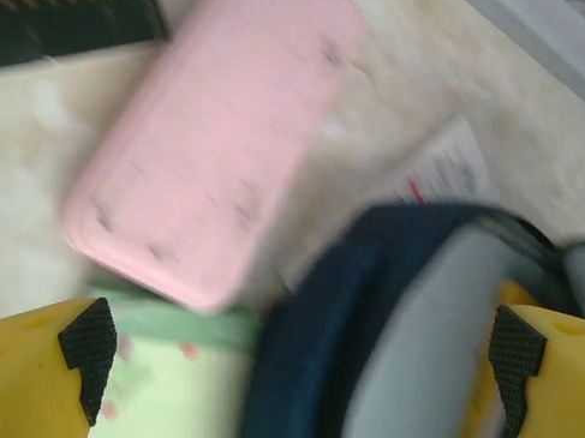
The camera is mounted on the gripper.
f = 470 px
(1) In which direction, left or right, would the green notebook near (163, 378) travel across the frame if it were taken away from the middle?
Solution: left
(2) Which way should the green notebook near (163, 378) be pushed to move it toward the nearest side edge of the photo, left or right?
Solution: left
